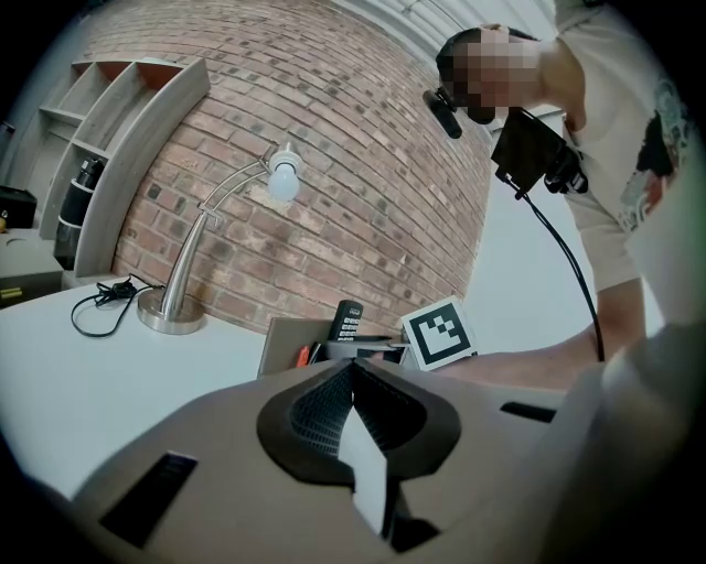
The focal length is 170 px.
more distant: the point at (312, 221) or the remote at (348, 321): The point at (312, 221).
line length the brick wall at (331, 164) to the holder at (289, 343): 49.6cm.
range to the point at (329, 138): 42.1cm.
closest between the brick wall at (331, 164) and the holder at (289, 343): The holder.
